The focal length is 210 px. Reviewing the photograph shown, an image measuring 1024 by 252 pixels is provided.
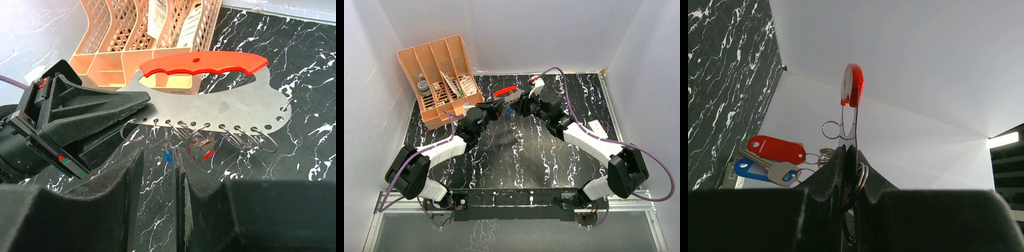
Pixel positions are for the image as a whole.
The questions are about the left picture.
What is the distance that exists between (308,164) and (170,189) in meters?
0.228

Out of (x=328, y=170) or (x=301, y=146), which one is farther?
(x=301, y=146)

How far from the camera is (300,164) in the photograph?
1.044ft

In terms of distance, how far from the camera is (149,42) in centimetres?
55.1

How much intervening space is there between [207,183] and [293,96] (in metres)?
0.364

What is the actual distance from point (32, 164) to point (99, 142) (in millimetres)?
70

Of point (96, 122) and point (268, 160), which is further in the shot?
point (268, 160)

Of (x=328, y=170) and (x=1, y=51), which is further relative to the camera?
(x=1, y=51)

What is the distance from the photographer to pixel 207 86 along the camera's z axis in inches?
17.47

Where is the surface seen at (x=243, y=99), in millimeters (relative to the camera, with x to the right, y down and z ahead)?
(53, -20, 146)

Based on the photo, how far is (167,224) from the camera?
351mm

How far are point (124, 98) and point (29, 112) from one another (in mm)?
78

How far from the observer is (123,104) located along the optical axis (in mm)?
165

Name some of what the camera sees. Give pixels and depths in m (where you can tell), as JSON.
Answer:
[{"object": "red grip", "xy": [205, 63], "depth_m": 0.180}, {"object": "blue key", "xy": [168, 156]}, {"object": "flat grey metal plate", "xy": [210, 99], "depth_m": 0.154}, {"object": "red key", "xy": [208, 153]}]

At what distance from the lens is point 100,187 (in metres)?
0.076

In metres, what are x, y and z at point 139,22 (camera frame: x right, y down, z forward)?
(-0.069, -0.256, 0.497)

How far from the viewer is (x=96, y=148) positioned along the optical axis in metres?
0.171

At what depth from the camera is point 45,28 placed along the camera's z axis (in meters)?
0.567
